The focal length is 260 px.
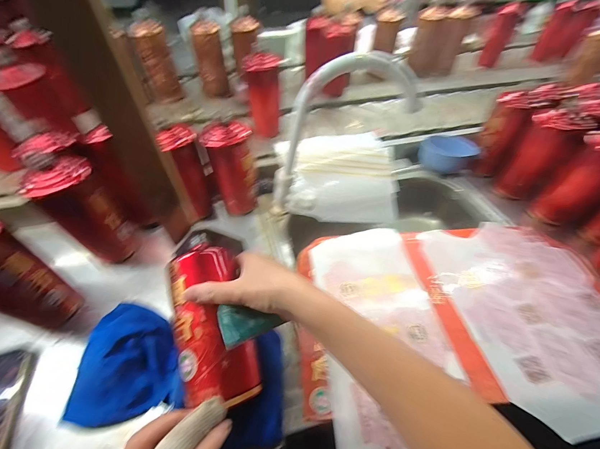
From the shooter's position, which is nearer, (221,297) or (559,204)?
(221,297)

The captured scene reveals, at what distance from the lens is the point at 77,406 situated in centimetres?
29.6

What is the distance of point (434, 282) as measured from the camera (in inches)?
16.88

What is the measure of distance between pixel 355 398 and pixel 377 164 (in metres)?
0.474

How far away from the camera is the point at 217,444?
0.219 metres

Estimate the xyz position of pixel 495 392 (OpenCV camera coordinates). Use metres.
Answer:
(0.246, 0.211, 0.328)

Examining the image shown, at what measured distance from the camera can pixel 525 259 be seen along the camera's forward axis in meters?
0.456

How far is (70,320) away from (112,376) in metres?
0.153

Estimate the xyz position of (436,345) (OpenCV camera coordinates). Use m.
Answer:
(0.190, 0.168, 0.363)

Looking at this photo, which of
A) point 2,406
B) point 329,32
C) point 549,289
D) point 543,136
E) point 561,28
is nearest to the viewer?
point 2,406

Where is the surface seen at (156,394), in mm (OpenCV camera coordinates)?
(-173, 205, 315)

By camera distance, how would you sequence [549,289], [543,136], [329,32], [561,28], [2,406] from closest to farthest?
[2,406] → [549,289] → [543,136] → [329,32] → [561,28]

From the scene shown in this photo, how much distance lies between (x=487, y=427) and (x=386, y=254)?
27.4cm

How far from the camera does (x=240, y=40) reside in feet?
2.202

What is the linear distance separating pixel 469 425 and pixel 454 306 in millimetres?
213

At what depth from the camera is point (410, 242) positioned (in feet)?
1.572

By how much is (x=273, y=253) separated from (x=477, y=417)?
1.120 feet

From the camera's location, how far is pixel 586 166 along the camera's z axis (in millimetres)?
443

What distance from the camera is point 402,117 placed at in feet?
2.393

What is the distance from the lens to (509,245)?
1.560 feet

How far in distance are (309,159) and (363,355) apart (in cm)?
45.4

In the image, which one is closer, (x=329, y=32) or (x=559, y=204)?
(x=559, y=204)

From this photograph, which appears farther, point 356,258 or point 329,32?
point 329,32
